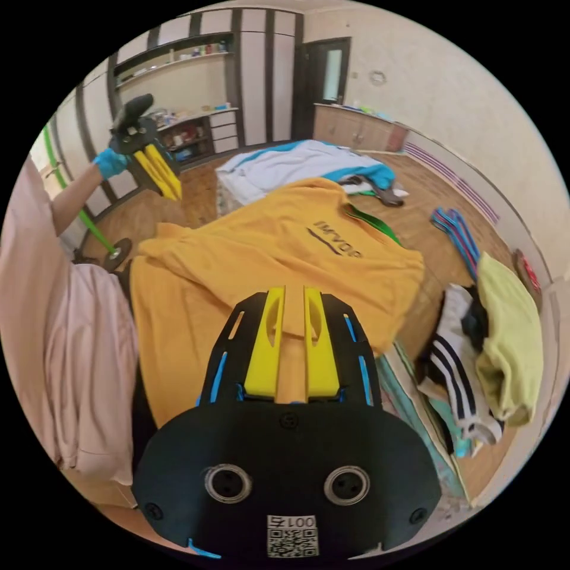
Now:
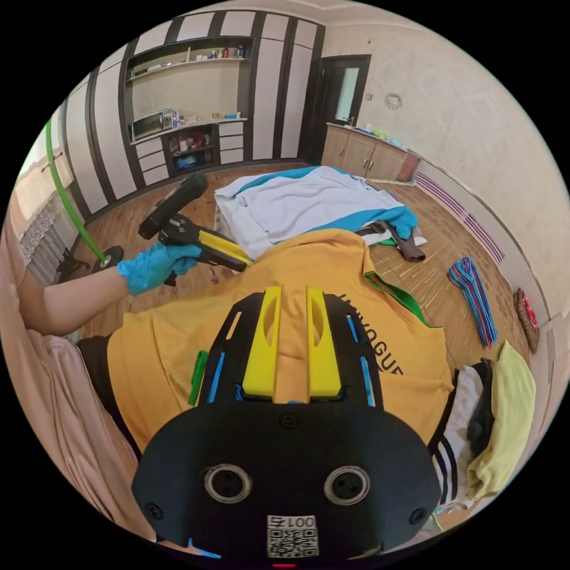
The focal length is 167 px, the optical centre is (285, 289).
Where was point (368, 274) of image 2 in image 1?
[343, 204]
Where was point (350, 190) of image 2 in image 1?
[333, 156]
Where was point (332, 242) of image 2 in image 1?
[313, 186]
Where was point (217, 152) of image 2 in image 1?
[211, 142]
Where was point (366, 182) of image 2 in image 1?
[350, 151]
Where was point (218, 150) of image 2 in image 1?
[211, 140]
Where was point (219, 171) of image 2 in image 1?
[215, 159]
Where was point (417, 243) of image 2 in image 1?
[397, 194]
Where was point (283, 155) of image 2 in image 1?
[276, 138]
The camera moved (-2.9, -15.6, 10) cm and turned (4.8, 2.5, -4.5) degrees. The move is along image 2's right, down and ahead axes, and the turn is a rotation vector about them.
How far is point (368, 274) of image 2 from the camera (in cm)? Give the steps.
Match in image 1: (343, 204)
Lens distortion: too large to triangulate
Depth ≈ 37.7 cm
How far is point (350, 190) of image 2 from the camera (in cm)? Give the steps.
Match in image 1: (333, 156)
Lens distortion: too large to triangulate
Depth ≈ 64.3 cm
